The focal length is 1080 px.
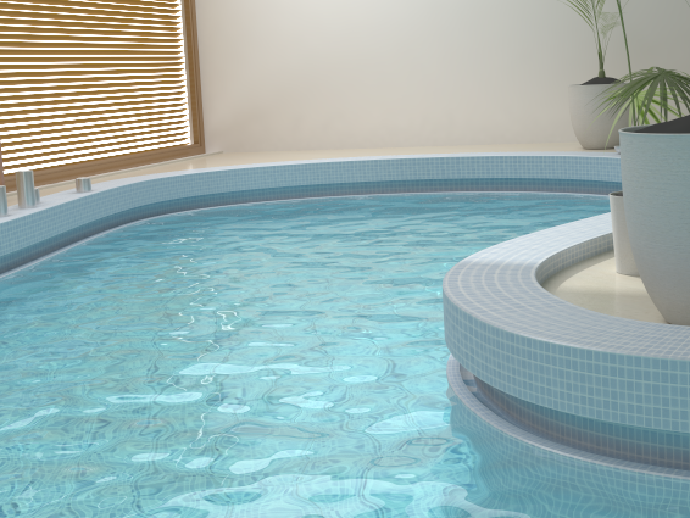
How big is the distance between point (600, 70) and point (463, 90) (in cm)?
187

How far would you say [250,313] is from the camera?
5.31m

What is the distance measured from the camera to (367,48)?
12.3 meters

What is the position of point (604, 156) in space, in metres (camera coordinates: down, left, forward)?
(-0.85, -2.16, 8.91)

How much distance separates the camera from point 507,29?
1176cm

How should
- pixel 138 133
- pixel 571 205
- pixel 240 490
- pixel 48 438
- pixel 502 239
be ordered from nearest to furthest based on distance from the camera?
pixel 240 490, pixel 48 438, pixel 502 239, pixel 571 205, pixel 138 133

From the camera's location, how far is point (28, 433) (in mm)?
3695

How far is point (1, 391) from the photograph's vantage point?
4213mm

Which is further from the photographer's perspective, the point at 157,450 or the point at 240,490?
the point at 157,450

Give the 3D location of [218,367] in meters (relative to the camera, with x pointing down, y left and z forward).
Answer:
(0.43, 0.50, 4.37)

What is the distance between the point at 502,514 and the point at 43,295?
3.92 meters

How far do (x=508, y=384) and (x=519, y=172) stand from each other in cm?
640

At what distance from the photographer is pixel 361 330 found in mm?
4825

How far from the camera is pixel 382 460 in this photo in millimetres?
3232

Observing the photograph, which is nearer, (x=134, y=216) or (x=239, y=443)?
(x=239, y=443)

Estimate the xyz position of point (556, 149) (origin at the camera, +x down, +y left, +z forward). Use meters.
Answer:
(-1.12, -2.16, 10.92)

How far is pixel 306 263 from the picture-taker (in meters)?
6.60

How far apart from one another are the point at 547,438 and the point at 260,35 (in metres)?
10.0

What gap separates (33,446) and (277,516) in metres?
1.07

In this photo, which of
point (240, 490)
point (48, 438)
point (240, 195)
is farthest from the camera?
point (240, 195)

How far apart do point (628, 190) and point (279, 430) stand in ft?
4.50

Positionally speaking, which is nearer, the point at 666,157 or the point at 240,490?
the point at 240,490

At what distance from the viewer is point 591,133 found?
10.5 m
